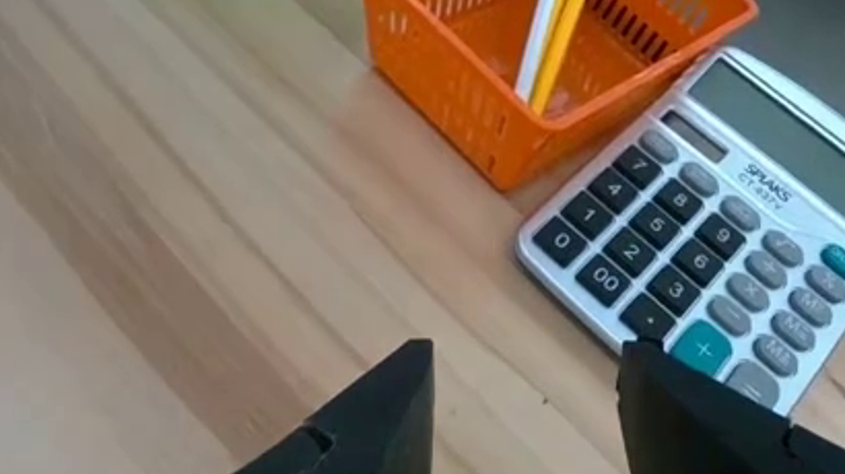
[request] Vertical misalignment, gripper frame, to the yellow pencil at (x=565, y=27): how much and which way?
(a) down 44 mm (b) up 44 mm
[reply] (b)
[request] To center the gripper on the yellow pencil at (x=565, y=27), go left or right?
(a) left (b) right
[reply] (b)
[request] After going 300 mm forward, am I still short of the yellow pencil at (x=565, y=27)?
(a) No (b) Yes
[reply] (a)
